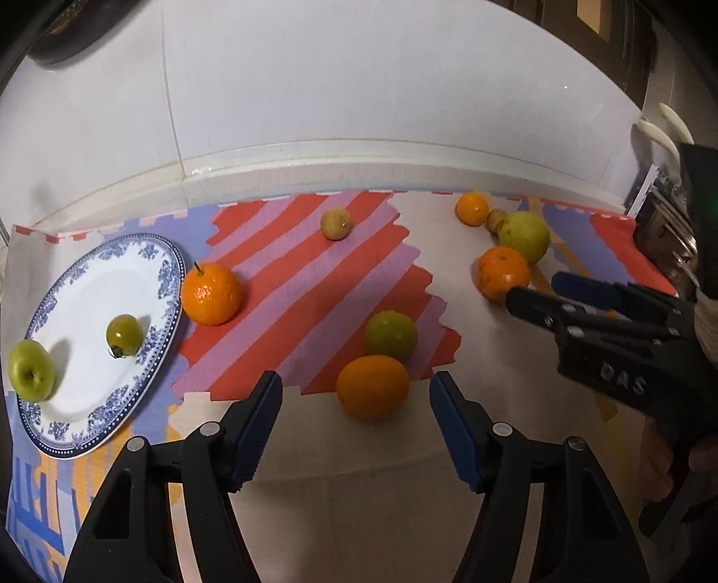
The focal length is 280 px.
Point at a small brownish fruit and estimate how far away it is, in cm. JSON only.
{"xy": [335, 223], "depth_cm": 20.8}
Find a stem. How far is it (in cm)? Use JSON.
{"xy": [198, 267], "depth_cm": 14.4}
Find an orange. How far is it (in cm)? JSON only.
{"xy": [372, 387], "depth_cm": 12.1}
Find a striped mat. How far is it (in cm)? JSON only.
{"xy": [314, 287], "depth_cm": 18.9}
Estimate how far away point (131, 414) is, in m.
0.117
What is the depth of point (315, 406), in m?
0.137
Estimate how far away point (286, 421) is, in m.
0.131
